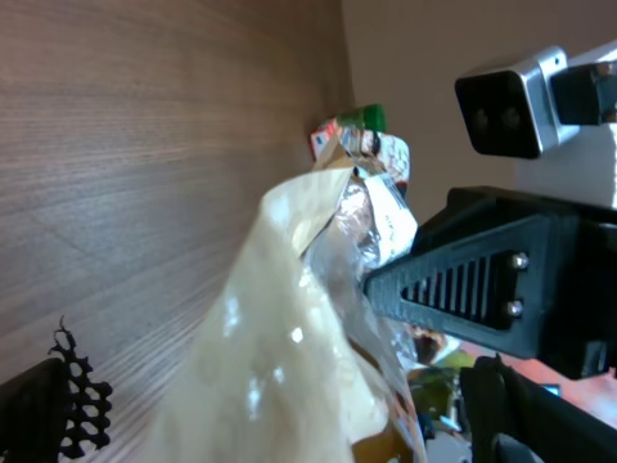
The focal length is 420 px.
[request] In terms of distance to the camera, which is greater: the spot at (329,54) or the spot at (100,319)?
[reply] spot at (329,54)
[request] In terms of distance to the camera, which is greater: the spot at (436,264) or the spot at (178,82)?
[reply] spot at (178,82)
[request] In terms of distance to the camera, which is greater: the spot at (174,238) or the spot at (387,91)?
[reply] spot at (387,91)
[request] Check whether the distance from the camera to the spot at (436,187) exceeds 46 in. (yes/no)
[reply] no
